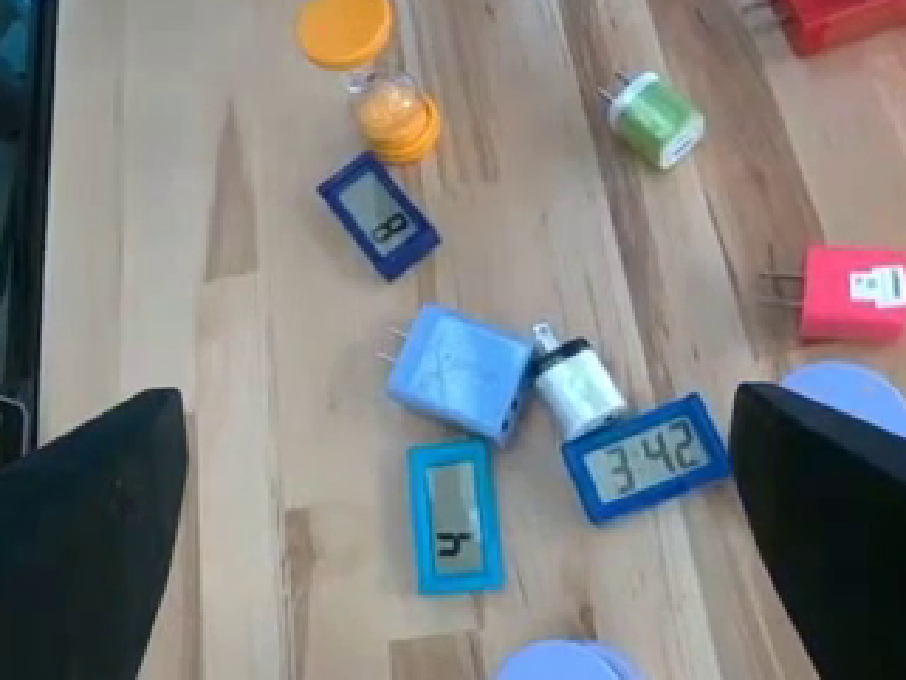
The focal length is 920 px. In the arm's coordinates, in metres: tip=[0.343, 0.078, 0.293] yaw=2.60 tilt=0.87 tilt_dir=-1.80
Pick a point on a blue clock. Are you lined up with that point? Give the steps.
Blue clock: at (639, 461)
Spot straight below the gripper: (675, 619)
Error right in the picture ~ -0.006 m
Error up in the picture ~ 0.061 m
Picture right, in the arm's axes = (cos(yaw), sin(yaw)) = (cos(2.60), sin(2.60)) = (-0.857, 0.516)
Picture up, in the arm's axes = (-sin(yaw), cos(yaw)) = (-0.516, -0.857)
Move = error right * picture right + error up * picture up = -0.006 * (-0.857, 0.516) + 0.061 * (-0.516, -0.857) = (-0.026, -0.055) m
Target = tip + move = (0.343, 0.078) + (-0.026, -0.055) = (0.317, 0.023) m
Distance to move = sqrt((-0.026)**2 + (-0.055)**2) = 0.061 m
Lined up (within 0.02 m)? 0.061 >= 0.02, so no
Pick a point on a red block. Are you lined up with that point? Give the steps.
Red block: at (859, 277)
Spot straight below the gripper: (675, 619)
Error right in the picture ~ 0.089 m
Error up in the picture ~ 0.121 m
Picture right, in the arm's axes = (cos(yaw), sin(yaw)) = (cos(2.60), sin(2.60)) = (-0.857, 0.516)
Picture up, in the arm's axes = (-sin(yaw), cos(yaw)) = (-0.516, -0.857)
Move = error right * picture right + error up * picture up = 0.089 * (-0.857, 0.516) + 0.121 * (-0.516, -0.857) = (-0.139, -0.058) m
Target = tip + move = (0.343, 0.078) + (-0.139, -0.058) = (0.204, 0.020) m
Distance to move = sqrt((-0.139)**2 + (-0.058)**2) = 0.151 m
Lined up (within 0.02 m)? 0.151 >= 0.02, so no
